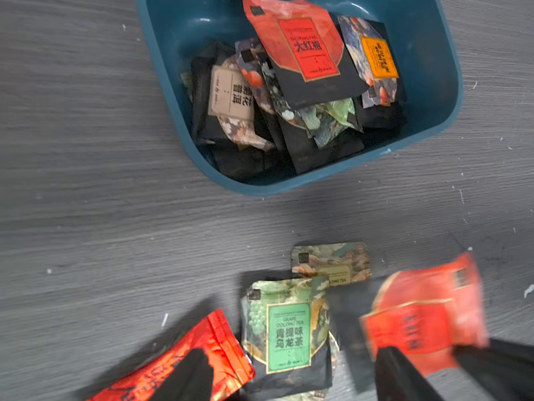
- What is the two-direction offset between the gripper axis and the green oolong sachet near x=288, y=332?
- 0.2 centimetres to the right, 10.2 centimetres down.
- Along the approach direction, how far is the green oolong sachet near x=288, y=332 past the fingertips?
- 10.0 centimetres.
